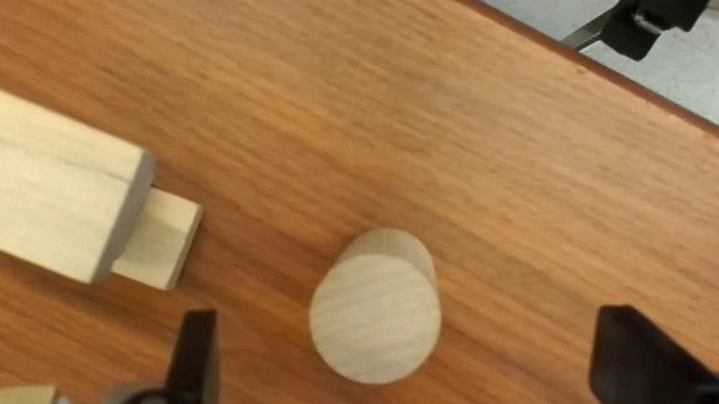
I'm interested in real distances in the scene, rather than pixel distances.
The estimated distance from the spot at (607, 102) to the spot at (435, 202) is 66 mm.
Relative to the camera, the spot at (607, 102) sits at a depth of 246 mm.
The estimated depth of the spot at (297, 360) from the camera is 239 mm.
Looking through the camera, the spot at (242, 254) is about 238 mm away.
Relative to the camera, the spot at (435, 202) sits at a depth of 243 mm.
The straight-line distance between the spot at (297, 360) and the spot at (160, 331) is 49 mm.
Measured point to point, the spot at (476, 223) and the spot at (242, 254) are 82 mm apart.
